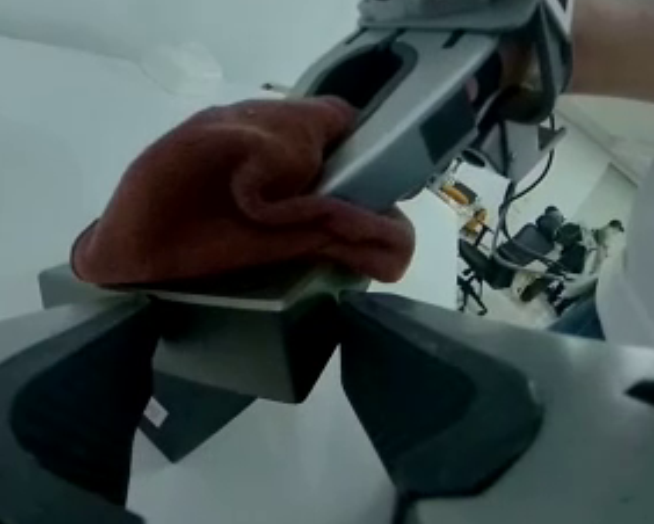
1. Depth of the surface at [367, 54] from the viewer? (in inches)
Roughly 6 in from the viewpoint.
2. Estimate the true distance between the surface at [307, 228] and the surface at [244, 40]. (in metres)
About 0.91 m.
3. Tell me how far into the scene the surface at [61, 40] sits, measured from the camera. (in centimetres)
Around 36 cm.
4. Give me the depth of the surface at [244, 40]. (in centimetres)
I'd say 79 cm.
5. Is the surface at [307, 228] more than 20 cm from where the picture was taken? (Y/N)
N.
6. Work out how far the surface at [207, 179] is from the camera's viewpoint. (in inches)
It's roughly 4 in from the lens.
